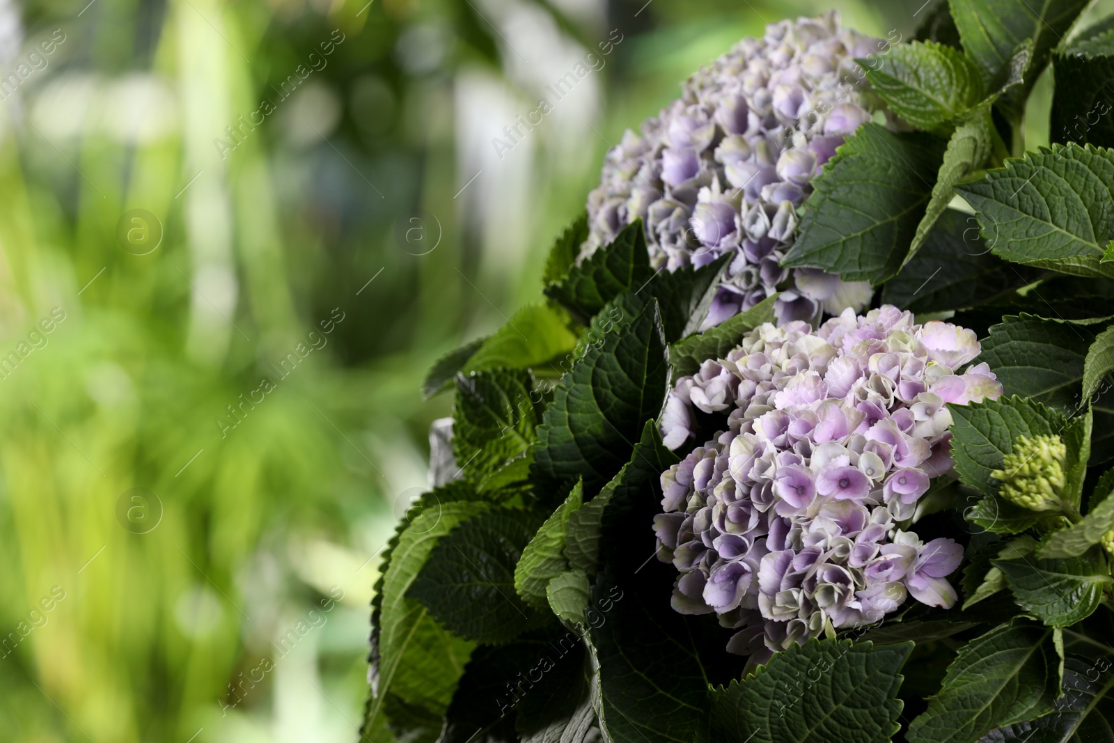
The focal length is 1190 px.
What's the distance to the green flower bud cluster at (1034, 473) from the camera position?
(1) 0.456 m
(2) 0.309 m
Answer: (1) 0.456 m
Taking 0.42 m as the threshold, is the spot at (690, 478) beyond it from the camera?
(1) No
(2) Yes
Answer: (2) Yes
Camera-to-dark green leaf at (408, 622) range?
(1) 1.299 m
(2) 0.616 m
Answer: (2) 0.616 m
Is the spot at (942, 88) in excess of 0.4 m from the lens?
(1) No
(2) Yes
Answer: (2) Yes
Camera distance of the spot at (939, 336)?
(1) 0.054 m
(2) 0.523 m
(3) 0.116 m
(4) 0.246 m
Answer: (2) 0.523 m
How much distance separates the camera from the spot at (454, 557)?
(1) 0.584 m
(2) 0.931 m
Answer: (1) 0.584 m
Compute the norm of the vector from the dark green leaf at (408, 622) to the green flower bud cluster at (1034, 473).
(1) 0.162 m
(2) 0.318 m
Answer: (2) 0.318 m
